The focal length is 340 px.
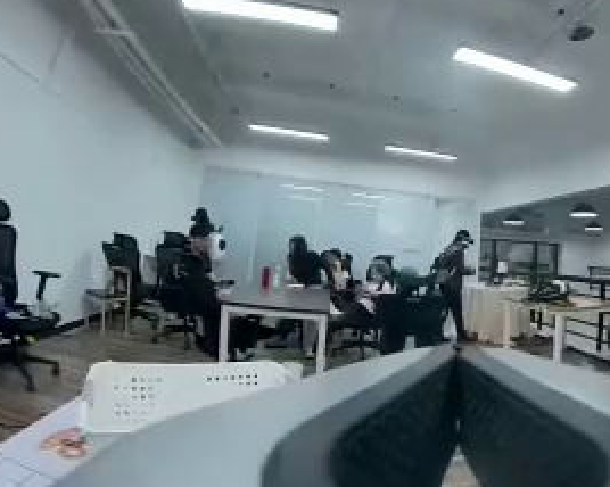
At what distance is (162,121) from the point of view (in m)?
5.092

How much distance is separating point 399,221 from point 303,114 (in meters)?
2.576

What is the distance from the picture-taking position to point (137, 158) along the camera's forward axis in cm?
463.1

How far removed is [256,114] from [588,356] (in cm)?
643.5

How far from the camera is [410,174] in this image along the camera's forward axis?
229.59 inches

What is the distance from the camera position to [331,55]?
166.26 inches

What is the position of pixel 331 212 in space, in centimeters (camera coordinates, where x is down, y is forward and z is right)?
(-52.5, 606.4, 43.6)

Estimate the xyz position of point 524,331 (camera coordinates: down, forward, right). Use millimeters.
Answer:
(1367, 4151, 2939)

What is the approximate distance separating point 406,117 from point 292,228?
280.3 centimetres

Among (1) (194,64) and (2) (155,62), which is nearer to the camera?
(2) (155,62)

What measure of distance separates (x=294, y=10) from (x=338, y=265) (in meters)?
3.127

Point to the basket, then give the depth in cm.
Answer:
[178, 392], 69.5 cm

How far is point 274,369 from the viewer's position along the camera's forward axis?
75.8 centimetres

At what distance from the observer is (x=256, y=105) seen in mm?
6216

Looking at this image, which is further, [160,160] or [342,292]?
[160,160]

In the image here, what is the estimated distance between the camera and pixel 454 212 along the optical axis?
565.1 cm

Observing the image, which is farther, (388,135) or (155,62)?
(388,135)

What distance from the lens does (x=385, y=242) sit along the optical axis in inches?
232.33
